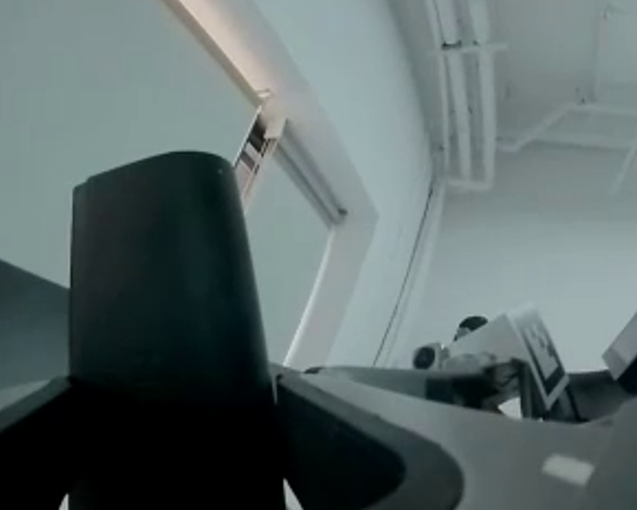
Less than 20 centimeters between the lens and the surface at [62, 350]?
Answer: Nope
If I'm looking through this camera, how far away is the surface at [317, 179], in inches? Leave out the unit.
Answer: 58.9
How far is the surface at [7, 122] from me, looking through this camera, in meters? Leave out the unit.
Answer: 0.386
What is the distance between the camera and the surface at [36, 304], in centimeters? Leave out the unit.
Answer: 35.9
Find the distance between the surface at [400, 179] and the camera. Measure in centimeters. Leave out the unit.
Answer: 211.8
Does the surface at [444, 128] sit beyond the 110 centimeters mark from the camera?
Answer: Yep
